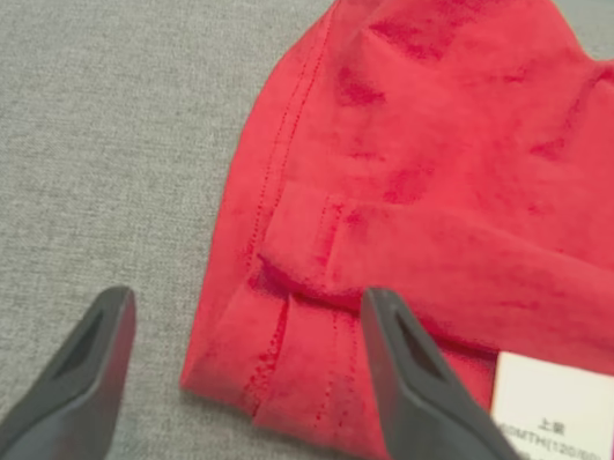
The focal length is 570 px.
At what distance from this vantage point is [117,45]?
0.739ft

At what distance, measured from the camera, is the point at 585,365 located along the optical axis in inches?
5.46

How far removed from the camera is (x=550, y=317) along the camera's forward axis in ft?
0.466

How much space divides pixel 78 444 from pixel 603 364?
11.9 centimetres

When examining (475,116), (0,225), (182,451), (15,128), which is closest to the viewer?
(182,451)

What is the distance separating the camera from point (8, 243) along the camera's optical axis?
14.6 centimetres

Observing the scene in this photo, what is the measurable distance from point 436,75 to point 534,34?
4.3 cm

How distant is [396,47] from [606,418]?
0.465 feet

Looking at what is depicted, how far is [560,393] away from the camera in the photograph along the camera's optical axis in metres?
0.135

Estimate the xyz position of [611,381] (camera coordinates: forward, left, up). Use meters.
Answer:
(0.137, -0.070, -0.036)

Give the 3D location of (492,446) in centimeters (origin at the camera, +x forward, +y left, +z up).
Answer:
(7.3, -2.3, -2.8)

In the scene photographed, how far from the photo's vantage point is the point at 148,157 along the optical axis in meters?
0.180

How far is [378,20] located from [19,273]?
15.1 centimetres

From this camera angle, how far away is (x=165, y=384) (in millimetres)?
128

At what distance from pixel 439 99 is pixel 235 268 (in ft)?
0.342

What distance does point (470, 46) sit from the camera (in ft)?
0.737

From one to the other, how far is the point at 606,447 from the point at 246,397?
7.9cm

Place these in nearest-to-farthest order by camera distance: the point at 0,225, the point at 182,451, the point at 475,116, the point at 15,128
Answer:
the point at 182,451 < the point at 0,225 < the point at 15,128 < the point at 475,116

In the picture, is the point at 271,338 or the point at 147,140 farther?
the point at 147,140

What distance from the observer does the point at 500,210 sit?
0.183 meters

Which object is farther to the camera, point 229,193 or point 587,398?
point 229,193

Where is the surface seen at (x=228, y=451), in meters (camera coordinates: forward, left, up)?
(0.121, 0.017, -0.049)

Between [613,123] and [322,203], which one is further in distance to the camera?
[613,123]
